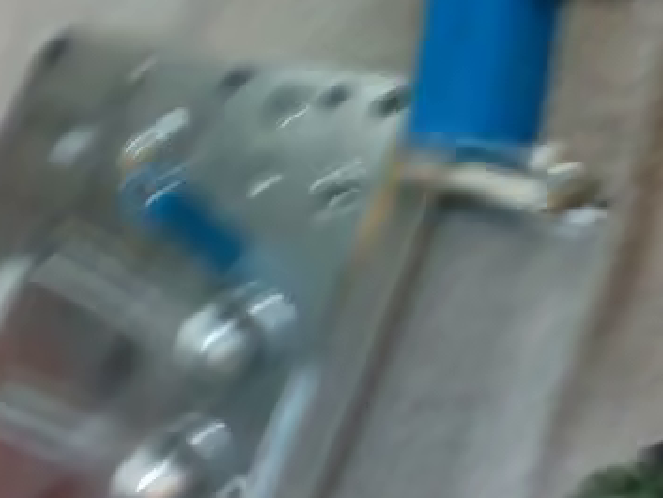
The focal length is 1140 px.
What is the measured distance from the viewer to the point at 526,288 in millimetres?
403

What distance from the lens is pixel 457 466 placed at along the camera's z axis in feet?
1.268

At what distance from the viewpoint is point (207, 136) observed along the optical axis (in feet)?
1.387

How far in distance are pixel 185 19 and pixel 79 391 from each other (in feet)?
0.672

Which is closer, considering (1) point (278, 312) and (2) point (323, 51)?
(1) point (278, 312)

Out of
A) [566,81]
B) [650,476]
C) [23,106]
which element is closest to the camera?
[650,476]

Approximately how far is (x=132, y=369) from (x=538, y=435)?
0.456 ft

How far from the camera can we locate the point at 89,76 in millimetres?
460

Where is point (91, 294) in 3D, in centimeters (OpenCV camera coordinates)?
(-8.2, 1.5, 39.5)

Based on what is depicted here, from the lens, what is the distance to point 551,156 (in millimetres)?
398

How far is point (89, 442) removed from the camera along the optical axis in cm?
38.8

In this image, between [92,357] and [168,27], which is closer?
[92,357]

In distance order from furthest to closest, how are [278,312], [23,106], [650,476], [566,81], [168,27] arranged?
[168,27] > [23,106] > [566,81] > [278,312] > [650,476]

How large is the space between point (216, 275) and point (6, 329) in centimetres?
8.7

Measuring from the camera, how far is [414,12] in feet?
1.565

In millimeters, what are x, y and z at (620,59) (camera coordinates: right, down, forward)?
(108, -71, 427)

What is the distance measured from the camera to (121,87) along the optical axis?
450mm

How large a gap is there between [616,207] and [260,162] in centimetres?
12.7

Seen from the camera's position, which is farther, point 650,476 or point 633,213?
point 633,213

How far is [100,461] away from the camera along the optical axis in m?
0.383

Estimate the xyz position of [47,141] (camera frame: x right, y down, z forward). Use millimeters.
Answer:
(-110, -42, 454)

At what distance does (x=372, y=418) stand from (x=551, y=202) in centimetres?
9.9

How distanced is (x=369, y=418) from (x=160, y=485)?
0.260 ft
